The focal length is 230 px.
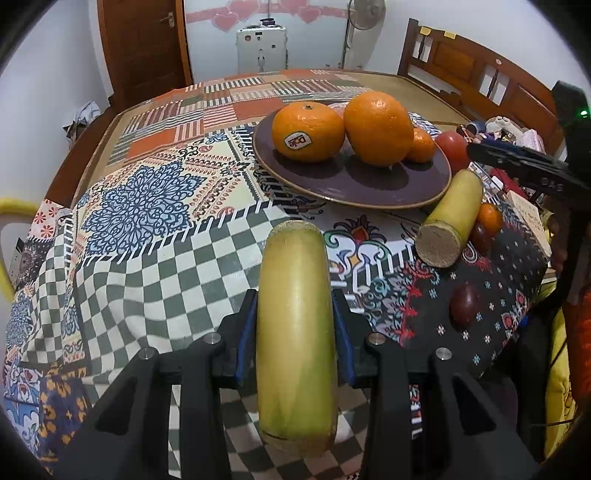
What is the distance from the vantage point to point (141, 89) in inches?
64.08

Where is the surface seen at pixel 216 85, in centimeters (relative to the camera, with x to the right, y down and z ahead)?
(-38.8, -74.8, 87.7)

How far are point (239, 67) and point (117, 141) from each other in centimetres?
114.4

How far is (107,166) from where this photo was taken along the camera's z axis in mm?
518

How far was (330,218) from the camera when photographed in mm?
167

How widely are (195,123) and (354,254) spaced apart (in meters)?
0.721

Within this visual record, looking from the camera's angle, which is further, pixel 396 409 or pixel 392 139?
pixel 392 139

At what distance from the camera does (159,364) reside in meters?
0.062

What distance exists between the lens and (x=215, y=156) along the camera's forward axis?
217 millimetres

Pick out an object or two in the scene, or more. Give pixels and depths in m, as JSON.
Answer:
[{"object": "oranges", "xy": [308, 131], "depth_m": 0.156}, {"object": "purple plate", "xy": [354, 184], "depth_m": 0.175}]

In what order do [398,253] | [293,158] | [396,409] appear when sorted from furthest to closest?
[293,158] → [398,253] → [396,409]

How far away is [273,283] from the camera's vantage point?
0.104 m

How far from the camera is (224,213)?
0.559 feet

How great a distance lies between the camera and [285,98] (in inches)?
29.31

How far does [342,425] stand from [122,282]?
6.52 inches

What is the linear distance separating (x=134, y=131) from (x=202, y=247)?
85.3 centimetres

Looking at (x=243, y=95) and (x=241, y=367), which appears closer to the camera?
(x=241, y=367)

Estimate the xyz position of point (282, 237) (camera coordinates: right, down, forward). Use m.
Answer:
(-0.007, 0.000, 0.117)
